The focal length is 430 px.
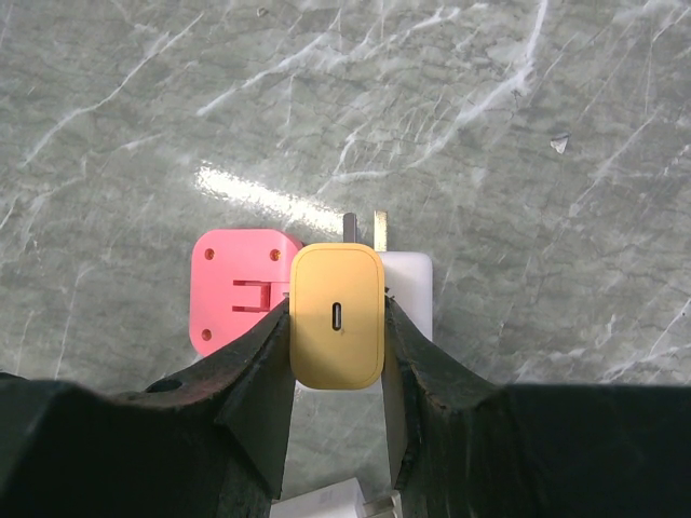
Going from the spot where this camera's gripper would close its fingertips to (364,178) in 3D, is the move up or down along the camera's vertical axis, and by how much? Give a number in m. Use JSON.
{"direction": "up", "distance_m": 0.060}

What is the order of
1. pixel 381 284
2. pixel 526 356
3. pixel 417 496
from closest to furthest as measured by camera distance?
pixel 417 496 → pixel 381 284 → pixel 526 356

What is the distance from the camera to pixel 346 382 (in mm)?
126

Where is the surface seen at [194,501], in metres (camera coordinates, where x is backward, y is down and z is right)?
(-0.065, 0.038, -0.025)

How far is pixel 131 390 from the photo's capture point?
229 millimetres

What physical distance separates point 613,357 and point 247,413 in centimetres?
20.9

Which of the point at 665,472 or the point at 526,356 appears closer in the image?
the point at 665,472

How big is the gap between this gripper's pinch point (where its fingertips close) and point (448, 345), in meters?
0.097

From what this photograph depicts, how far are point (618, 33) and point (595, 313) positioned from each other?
0.492 ft

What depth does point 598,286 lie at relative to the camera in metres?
0.222

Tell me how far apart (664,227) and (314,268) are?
202 millimetres

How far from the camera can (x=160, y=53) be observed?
233mm

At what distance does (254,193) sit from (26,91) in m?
0.142

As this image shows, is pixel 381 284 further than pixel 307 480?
No

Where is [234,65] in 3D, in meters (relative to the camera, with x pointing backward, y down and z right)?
(-0.231, -0.105, -0.065)

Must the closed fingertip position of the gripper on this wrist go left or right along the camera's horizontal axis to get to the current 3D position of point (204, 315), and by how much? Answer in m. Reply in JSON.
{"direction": "left", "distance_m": 0.068}

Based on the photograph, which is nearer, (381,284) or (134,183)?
(381,284)

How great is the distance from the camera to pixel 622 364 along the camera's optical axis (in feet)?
0.723

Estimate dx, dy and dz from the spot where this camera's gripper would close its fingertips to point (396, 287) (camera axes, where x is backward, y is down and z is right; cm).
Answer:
(-2.4, -0.6, 2.3)

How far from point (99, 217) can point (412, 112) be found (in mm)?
180

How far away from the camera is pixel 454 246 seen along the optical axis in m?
0.225

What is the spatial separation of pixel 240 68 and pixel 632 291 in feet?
0.793

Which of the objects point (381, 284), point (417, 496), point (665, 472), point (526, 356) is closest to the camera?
point (665, 472)

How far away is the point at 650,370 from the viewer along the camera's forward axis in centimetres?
22.0

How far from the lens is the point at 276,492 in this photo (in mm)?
113

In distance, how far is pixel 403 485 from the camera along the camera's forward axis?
0.090 metres

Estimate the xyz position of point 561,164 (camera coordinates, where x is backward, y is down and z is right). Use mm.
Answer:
(-224, -49, 111)
